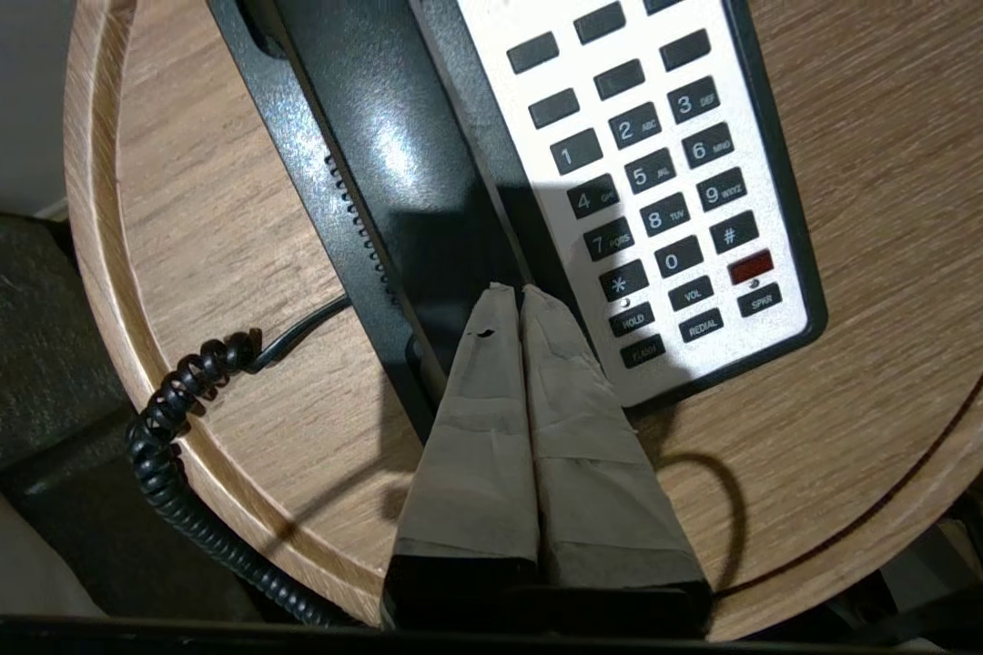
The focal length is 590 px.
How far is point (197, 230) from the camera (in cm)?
22.9
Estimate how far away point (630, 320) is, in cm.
21.2
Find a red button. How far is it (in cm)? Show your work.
Pixel: (754, 265)
Edge pixels: (730, 276), (771, 258)
Apparent size = sqrt((771 - 730)**2 + (276 - 258)**2) = 45 px
True size ~ 1.6 cm
Depth = focal length * true size / apparent size = 590 * 1.6 / 45 = 21.0 cm
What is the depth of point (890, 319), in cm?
24.1
